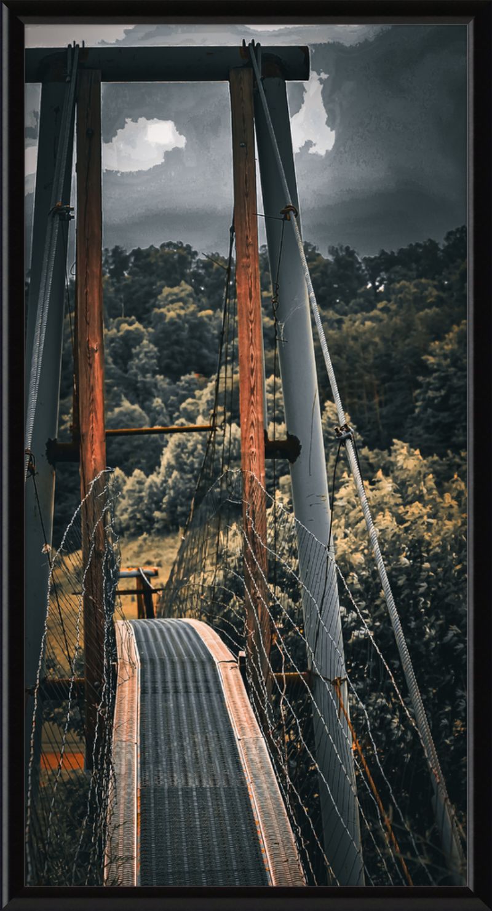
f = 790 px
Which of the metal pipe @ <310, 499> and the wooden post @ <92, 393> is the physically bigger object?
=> metal pipe
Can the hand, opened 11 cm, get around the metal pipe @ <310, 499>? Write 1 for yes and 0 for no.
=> 0
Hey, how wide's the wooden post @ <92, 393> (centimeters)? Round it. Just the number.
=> 12
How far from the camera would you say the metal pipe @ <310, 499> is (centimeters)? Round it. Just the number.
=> 487
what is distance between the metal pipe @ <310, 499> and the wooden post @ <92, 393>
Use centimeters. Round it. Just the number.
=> 147
